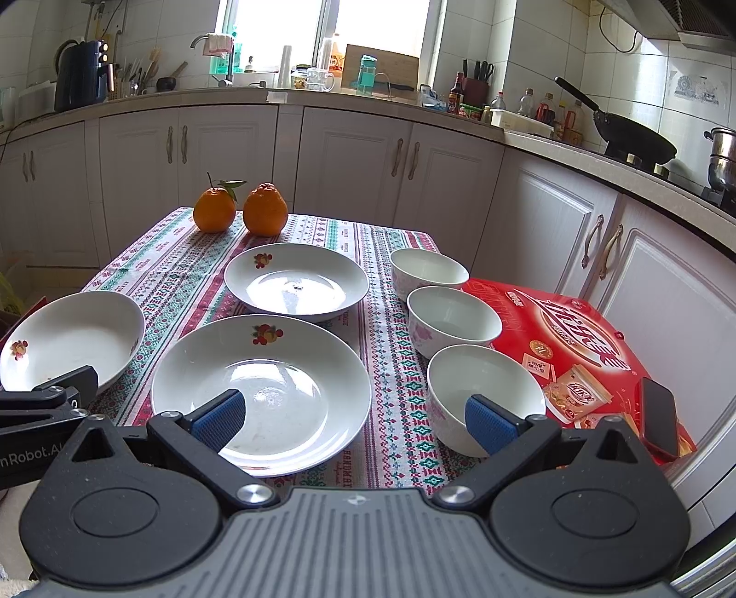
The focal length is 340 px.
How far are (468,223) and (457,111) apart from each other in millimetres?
580

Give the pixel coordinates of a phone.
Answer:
(660,416)

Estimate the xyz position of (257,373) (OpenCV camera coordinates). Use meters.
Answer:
(-0.094, 0.054, 0.311)

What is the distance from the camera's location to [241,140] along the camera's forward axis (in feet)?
3.419

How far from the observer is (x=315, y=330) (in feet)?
1.093

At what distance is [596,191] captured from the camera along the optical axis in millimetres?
661

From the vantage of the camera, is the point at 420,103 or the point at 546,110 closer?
the point at 546,110

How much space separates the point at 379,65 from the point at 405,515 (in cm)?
169.8

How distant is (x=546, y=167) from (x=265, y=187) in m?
0.845

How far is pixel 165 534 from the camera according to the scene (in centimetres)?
4.1

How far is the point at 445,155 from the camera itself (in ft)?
3.697

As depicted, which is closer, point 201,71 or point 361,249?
point 361,249

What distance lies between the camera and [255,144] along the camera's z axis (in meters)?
1.057

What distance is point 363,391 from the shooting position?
0.279 meters

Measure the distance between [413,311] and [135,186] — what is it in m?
1.274

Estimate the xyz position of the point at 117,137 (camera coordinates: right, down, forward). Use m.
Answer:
(-0.918, -0.685, 0.938)

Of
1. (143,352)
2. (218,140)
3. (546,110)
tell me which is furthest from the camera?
(546,110)

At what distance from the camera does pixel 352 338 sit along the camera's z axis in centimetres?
38.4

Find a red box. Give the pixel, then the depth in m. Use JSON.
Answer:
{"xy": [575, 345], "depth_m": 0.466}

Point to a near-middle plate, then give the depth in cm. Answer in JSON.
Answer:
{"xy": [262, 387], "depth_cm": 29.8}
